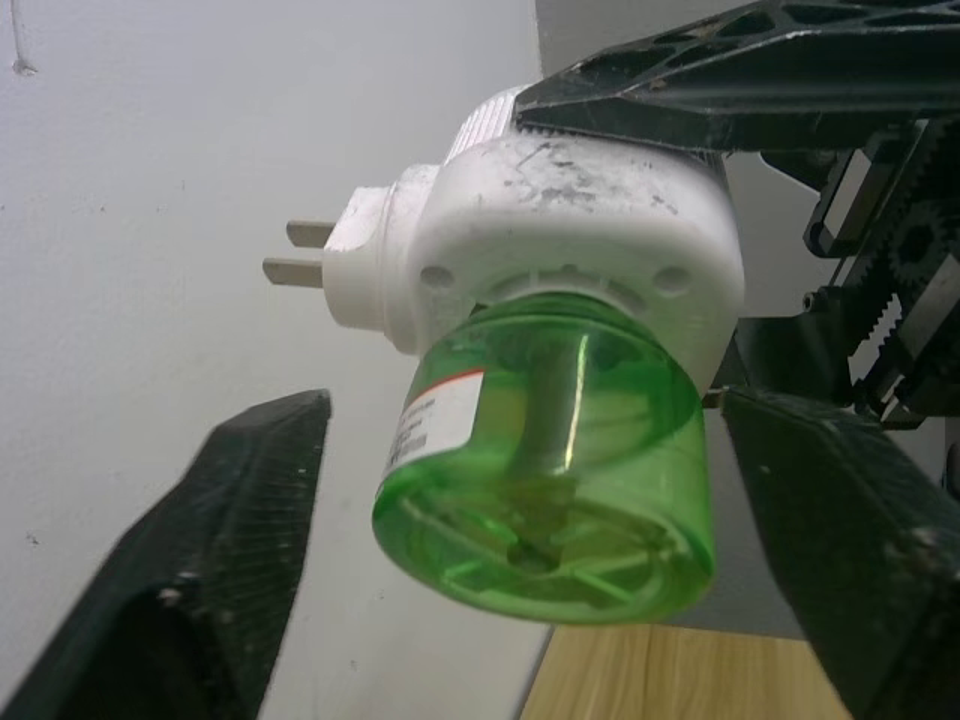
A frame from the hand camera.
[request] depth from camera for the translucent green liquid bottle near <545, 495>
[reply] ~0.070 m.
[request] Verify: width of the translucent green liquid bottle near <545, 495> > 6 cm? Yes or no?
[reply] No.
